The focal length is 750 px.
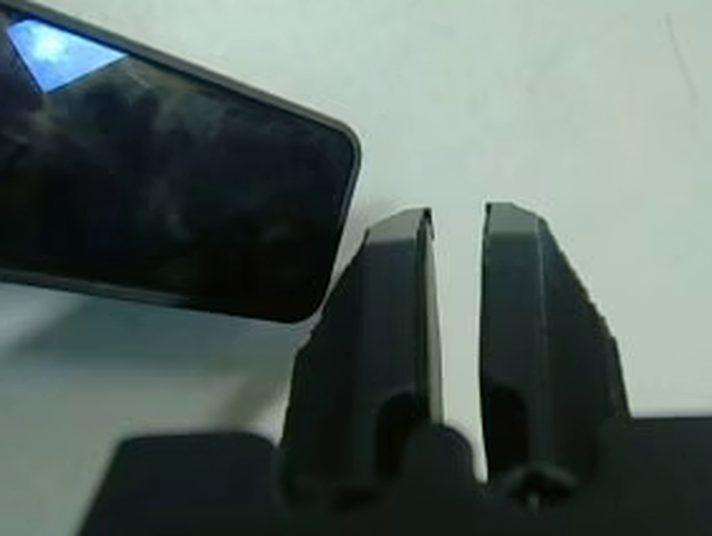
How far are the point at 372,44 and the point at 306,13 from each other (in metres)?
0.01

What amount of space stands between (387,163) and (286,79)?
0.02 meters

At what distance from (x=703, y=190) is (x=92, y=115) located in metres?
0.15

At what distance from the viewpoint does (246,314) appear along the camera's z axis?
0.371 feet

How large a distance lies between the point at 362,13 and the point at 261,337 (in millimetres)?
52

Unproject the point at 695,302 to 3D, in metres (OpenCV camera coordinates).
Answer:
(0.089, 0.009, 0.188)

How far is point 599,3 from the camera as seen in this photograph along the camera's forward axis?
146 millimetres

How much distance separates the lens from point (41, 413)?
0.10 m

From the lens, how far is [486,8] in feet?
0.43

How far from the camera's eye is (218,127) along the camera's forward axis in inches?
4.13

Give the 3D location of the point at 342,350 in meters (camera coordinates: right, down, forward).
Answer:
(-0.001, 0.009, 0.084)

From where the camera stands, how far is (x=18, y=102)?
0.09 m

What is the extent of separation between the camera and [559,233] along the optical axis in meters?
0.15

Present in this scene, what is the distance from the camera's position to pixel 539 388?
0.245 ft

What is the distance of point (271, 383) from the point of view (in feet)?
0.40

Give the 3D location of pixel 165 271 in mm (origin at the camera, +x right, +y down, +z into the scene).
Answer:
(-25, 0, 105)
